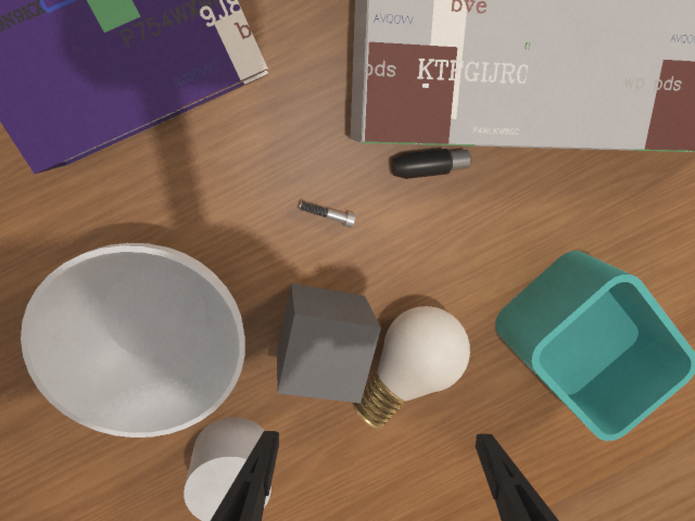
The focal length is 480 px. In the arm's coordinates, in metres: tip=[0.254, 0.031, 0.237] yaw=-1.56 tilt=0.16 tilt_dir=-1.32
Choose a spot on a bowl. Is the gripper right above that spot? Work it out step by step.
Bowl: pixel (134, 340)
Spot straight below the gripper: (327, 283)
Error right in the image ≈ -0.118 m
Error up in the image ≈ -0.030 m
Image right, in the arm's axes = (cos(yaw), sin(yaw)) = (cos(-1.56), sin(-1.56)) = (0.011, -1.000)
Image up, in the arm's axes = (-sin(yaw), cos(yaw)) = (1.000, 0.011)
Move = error right × image right + error up × image up = -0.118 × (0.011, -1.000) + (-0.030) × (1.000, 0.011) = (-0.031, 0.118) m
Target = tip + move = (0.254, 0.031) + (-0.031, 0.118) = (0.223, 0.149) m
Distance to move = √((-0.031)² + 0.118²) = 0.122 m
Lined up (within 0.02 m)? 0.122 ≥ 0.02, so no
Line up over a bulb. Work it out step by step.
Bulb: pixel (415, 363)
Spot straight below the gripper: (327, 283)
Error right in the image ≈ 0.046 m
Error up in the image ≈ -0.032 m
Image right, in the arm's axes = (cos(yaw), sin(yaw)) = (cos(-1.56), sin(-1.56)) = (0.011, -1.000)
Image up, in the arm's axes = (-sin(yaw), cos(yaw)) = (1.000, 0.011)
Move = error right × image right + error up × image up = 0.046 × (0.011, -1.000) + (-0.032) × (1.000, 0.011) = (-0.031, -0.046) m
Target = tip + move = (0.254, 0.031) + (-0.031, -0.046) = (0.223, -0.015) m
Distance to move = √((-0.031)² + (-0.046)²) = 0.055 m
Lined up before moving (within 0.02 m)? 0.055 ≥ 0.02, so no
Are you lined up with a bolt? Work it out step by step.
Bolt: pixel (329, 214)
Spot straight below the gripper: (327, 283)
Error right in the image ≈ 0.000 m
Error up in the image ≈ 0.046 m
Image right, in the arm's axes = (cos(yaw), sin(yaw)) = (cos(-1.56), sin(-1.56)) = (0.011, -1.000)
Image up, in the arm's axes = (-sin(yaw), cos(yaw)) = (1.000, 0.011)
Move = error right × image right + error up × image up = 0.000 × (0.011, -1.000) + 0.046 × (1.000, 0.011) = (0.046, 0.001) m
Target = tip + move = (0.254, 0.031) + (0.046, 0.001) = (0.300, 0.032) m
Distance to move = √(0.046² + 0.001²) = 0.046 m
Lined up (within 0.02 m)? 0.046 ≥ 0.02, so no
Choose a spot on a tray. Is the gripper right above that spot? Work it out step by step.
Tray: pixel (599, 346)
Spot straight below the gripper: (327, 283)
Error right in the image ≈ 0.197 m
Error up in the image ≈ -0.055 m
Image right, in the arm's axes = (cos(yaw), sin(yaw)) = (cos(-1.56), sin(-1.56)) = (0.011, -1.000)
Image up, in the arm's axes = (-sin(yaw), cos(yaw)) = (1.000, 0.011)
Move = error right × image right + error up × image up = 0.197 × (0.011, -1.000) + (-0.055) × (1.000, 0.011) = (-0.053, -0.198) m
Target = tip + move = (0.254, 0.031) + (-0.053, -0.198) = (0.201, -0.167) m
Distance to move = √((-0.053)² + (-0.198)²) = 0.205 m
Lined up (within 0.02 m)? 0.205 ≥ 0.02, so no
